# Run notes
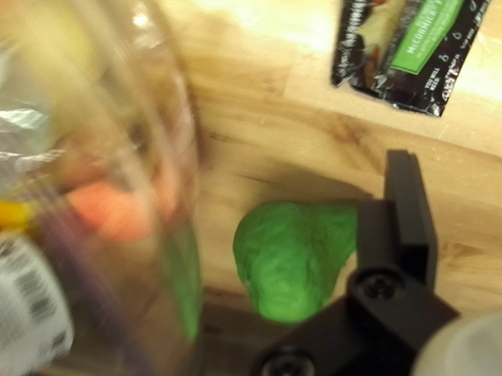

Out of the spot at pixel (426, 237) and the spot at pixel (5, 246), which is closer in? The spot at pixel (426, 237)
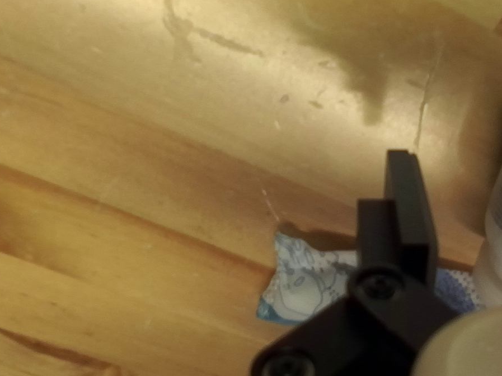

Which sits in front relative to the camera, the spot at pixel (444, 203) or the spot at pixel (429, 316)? The spot at pixel (429, 316)
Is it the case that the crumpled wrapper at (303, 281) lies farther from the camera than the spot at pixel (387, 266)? Yep
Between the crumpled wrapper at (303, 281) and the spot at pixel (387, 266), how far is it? Around 9.4 centimetres
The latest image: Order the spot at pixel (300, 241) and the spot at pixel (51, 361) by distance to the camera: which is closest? The spot at pixel (300, 241)
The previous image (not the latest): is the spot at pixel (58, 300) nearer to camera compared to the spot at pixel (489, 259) Yep
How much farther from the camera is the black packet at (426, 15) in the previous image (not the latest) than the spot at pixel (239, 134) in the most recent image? 12.2 centimetres
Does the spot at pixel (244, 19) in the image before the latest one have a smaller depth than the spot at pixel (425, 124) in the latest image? Nope
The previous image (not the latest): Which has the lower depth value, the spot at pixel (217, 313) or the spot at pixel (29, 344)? The spot at pixel (29, 344)
